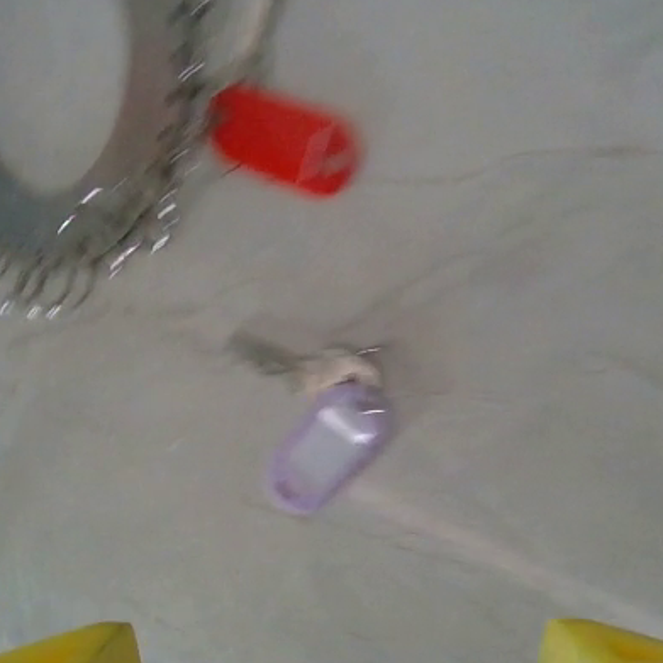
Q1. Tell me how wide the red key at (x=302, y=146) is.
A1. 2.2 cm.

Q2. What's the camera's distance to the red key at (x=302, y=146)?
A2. 18.2 cm.

